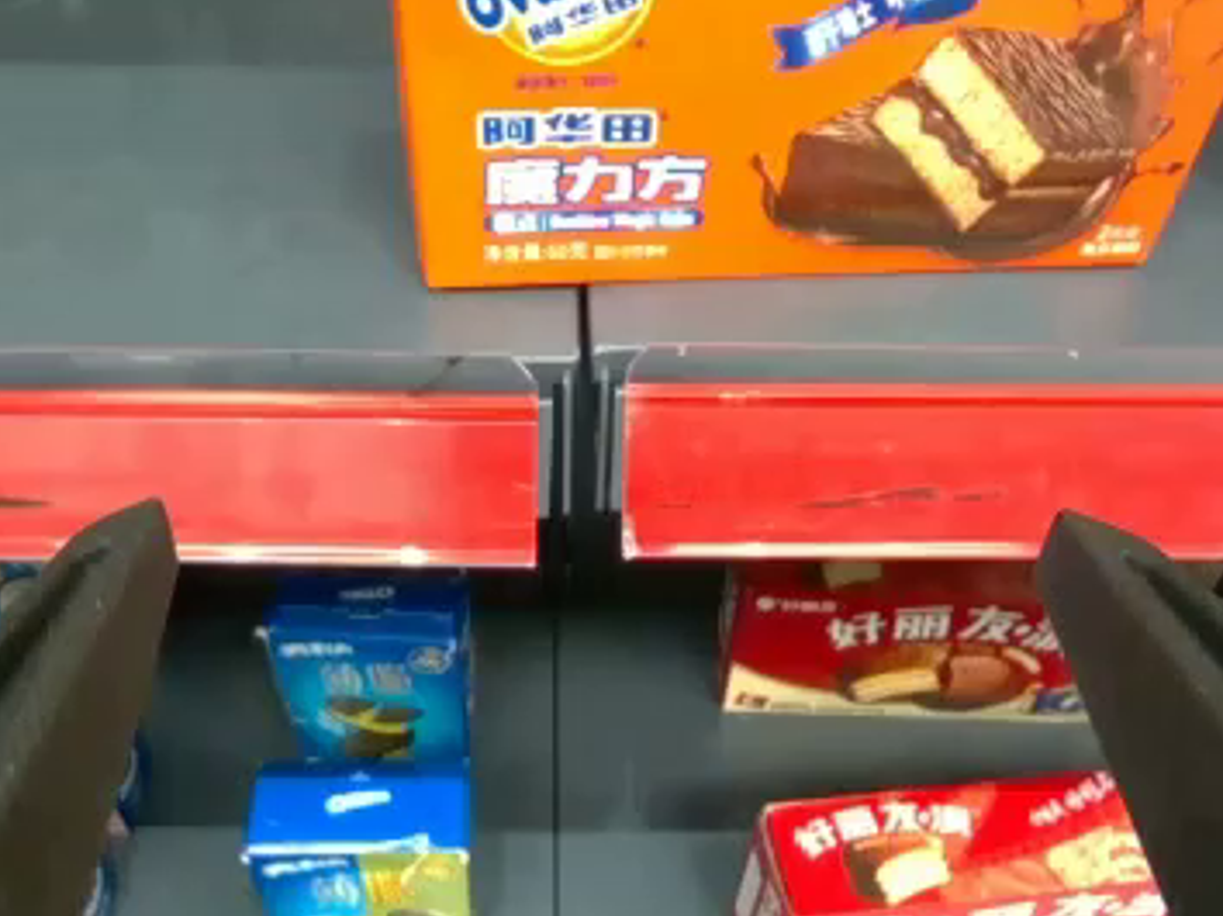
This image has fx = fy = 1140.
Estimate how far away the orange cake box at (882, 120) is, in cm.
24.6
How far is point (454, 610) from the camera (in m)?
0.551
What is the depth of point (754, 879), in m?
0.533
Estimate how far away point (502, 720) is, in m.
0.661
